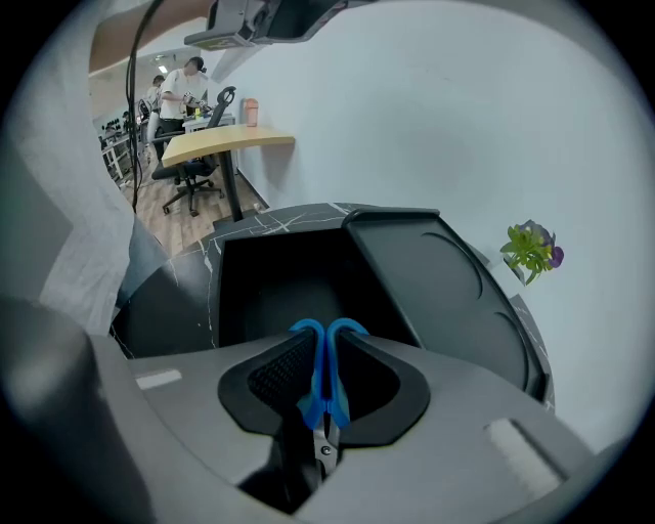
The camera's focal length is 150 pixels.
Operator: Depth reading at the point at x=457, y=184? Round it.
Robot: Its depth is about 12 inches.
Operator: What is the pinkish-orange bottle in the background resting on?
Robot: It is on the light wooden table.
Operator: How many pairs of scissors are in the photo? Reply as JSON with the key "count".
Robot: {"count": 1}
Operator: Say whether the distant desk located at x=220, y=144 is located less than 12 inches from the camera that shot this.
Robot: no
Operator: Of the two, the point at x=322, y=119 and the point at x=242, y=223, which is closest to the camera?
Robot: I'd say the point at x=242, y=223.
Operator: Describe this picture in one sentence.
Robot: A wide-angle view from a gripper shows blue-handled scissors at its jaws in front of an open black container on a dark marbled surface, with a small plant to the right and an office space behind.
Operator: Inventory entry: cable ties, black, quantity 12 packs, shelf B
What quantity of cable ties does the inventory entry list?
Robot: The entry lists 12 packs of cable ties.
